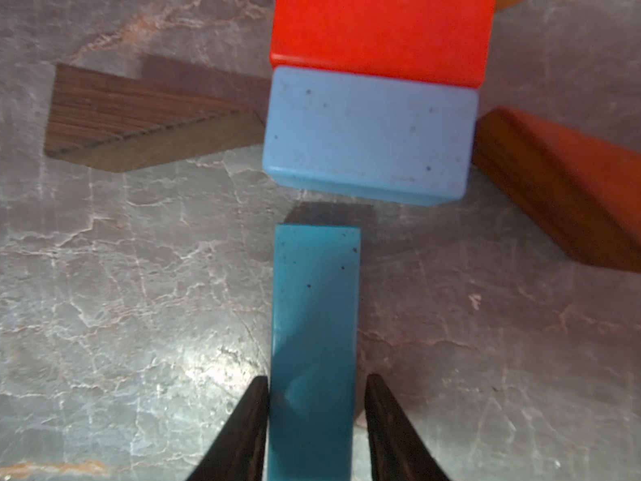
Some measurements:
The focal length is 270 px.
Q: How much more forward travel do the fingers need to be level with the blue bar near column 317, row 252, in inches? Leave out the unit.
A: 0.7
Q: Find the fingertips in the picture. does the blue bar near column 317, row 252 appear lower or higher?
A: Higher
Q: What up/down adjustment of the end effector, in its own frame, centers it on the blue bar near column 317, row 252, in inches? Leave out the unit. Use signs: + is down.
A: -1.7
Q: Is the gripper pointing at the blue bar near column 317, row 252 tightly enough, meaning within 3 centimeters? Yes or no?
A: No
